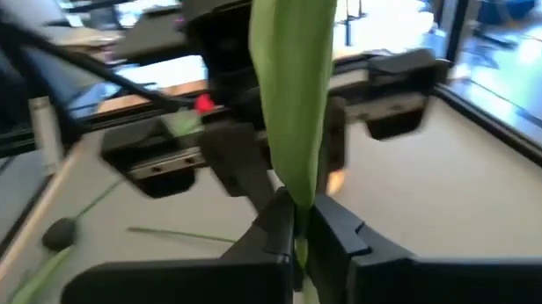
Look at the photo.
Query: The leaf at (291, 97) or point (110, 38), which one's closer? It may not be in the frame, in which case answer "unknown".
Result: leaf at (291, 97)
